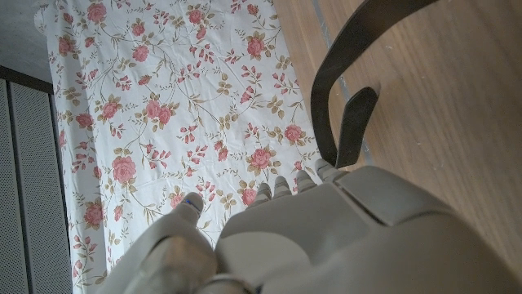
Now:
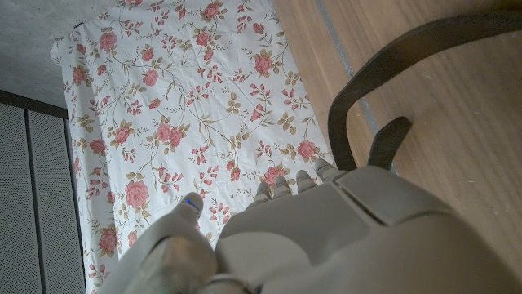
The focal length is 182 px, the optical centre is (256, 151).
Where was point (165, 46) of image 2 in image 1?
[156, 21]
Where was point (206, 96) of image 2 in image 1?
[197, 75]
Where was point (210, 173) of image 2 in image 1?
[198, 152]
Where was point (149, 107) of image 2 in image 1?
[139, 83]
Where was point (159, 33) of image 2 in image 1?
[151, 7]
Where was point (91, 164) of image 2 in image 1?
[77, 138]
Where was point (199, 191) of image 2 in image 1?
[186, 169]
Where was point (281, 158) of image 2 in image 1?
[268, 141]
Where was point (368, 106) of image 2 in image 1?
[345, 84]
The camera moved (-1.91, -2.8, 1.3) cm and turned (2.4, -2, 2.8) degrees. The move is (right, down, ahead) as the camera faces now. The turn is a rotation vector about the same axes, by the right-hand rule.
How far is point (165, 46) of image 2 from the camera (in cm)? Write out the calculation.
In image 1: (156, 21)
Lens distortion: small, but non-square pixels can throw off triangulation
Depth: about 67.1 cm
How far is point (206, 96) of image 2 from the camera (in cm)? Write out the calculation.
In image 1: (197, 75)
Lens distortion: small, but non-square pixels can throw off triangulation
Depth: about 60.3 cm
